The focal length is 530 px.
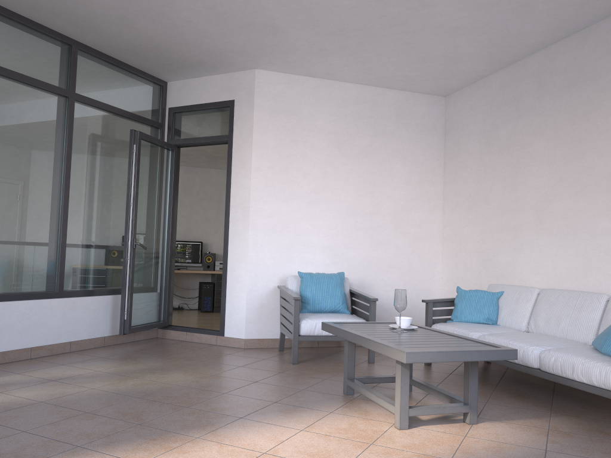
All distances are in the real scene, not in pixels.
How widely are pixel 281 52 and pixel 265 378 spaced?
119 inches

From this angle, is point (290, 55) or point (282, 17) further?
point (290, 55)

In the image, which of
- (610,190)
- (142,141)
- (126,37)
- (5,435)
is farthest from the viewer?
(142,141)

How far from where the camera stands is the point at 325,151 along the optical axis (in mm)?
5744

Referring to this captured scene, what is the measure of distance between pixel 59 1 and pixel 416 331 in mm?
3726

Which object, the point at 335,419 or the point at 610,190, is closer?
the point at 335,419

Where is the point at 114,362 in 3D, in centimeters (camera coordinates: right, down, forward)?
(-162, 113, 448)

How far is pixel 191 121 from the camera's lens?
5904 millimetres

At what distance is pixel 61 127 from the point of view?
4835mm

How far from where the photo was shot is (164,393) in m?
3.55

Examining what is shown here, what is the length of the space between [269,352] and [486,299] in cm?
211

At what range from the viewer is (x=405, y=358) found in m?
2.74

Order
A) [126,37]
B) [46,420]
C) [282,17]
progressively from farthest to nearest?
[126,37] → [282,17] → [46,420]

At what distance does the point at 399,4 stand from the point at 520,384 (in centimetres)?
312

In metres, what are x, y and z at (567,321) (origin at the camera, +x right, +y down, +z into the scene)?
(1.97, 0.70, 3.97)

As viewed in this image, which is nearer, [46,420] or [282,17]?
[46,420]

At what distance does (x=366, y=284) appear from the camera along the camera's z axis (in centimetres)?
583

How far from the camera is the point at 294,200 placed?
18.4ft

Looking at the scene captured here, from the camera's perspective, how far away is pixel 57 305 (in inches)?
187

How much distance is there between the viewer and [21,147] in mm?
4487

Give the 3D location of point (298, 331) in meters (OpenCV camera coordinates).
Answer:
(-0.07, 0.91, 4.71)

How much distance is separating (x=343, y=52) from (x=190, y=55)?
4.96ft

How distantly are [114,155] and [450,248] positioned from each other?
3.77 m
